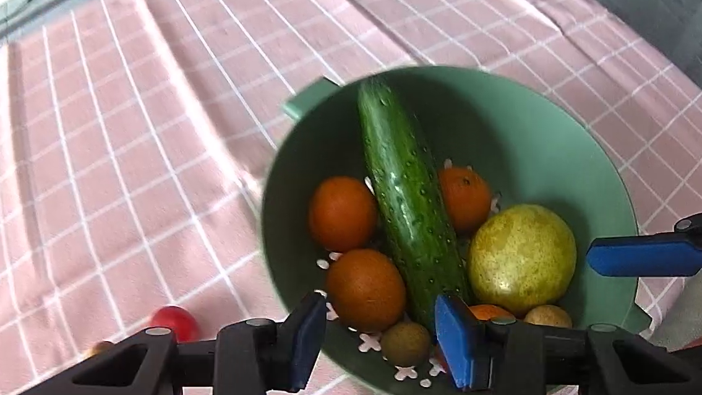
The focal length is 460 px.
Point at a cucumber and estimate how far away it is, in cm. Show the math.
Position in the image: (396, 151)
Endpoints: (381, 214), (442, 197)
Span in pixels = sqrt((442 - 381)**2 + (214 - 197)**2) = 63 px
Physical span ~ 3.4 cm
Distance = focal length * physical span / span in pixels = 460 * 3.4 / 63 = 24.8 cm
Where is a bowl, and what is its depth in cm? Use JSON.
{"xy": [485, 121], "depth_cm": 29.0}
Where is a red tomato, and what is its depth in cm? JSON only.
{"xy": [169, 316], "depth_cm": 23.7}
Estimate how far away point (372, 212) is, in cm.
25.6
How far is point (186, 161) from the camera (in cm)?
31.7
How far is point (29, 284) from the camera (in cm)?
25.5
